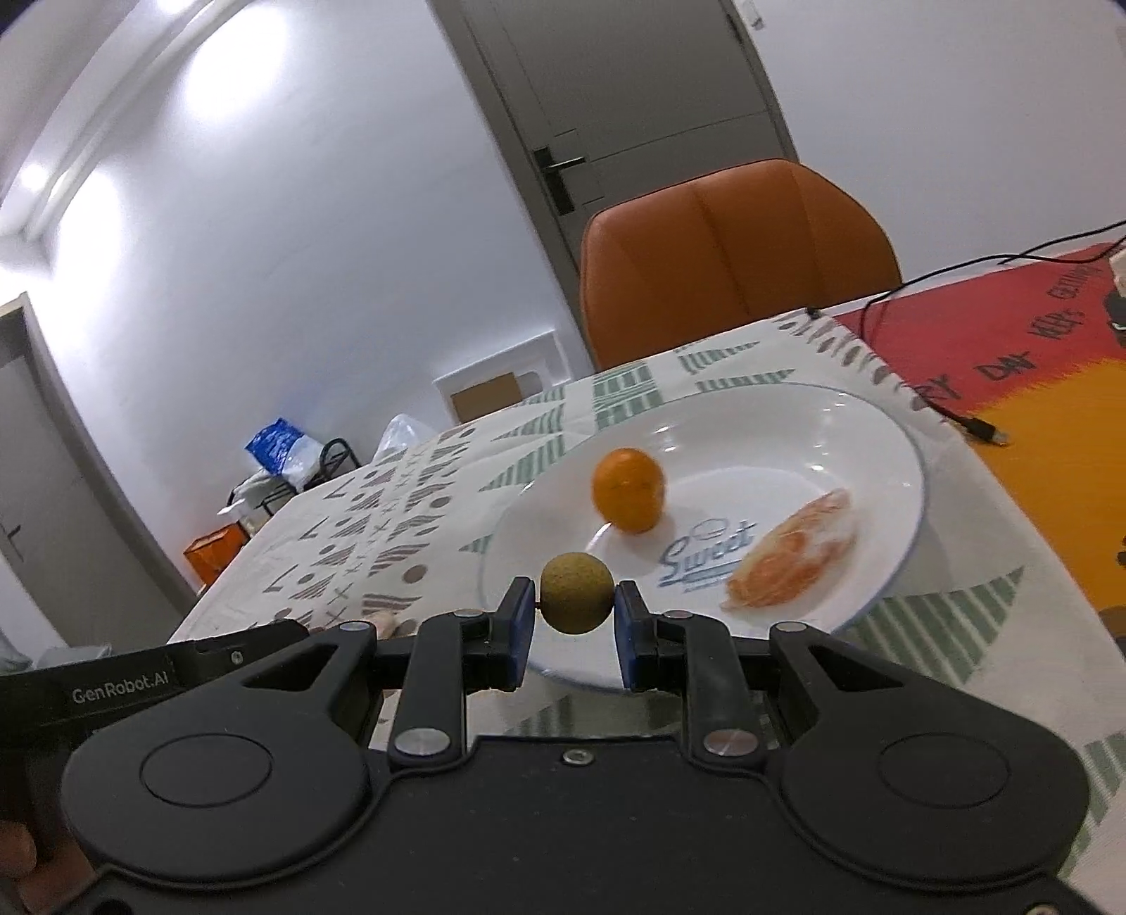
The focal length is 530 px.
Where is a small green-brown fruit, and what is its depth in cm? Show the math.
Location: (576, 593)
Endpoints: (576, 552), (576, 635)
Span in pixels = 635 - 552 = 83 px
Actual span ≈ 2.1 cm
Depth = focal length · actual span / span in pixels = 530 · 2.1 / 83 = 13.4 cm
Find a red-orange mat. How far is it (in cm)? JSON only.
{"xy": [1021, 367], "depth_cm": 26.0}
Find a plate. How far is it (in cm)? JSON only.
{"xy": [894, 437], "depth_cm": 20.2}
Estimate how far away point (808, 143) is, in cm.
125.0
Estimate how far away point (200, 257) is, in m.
1.570
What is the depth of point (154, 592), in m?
2.048
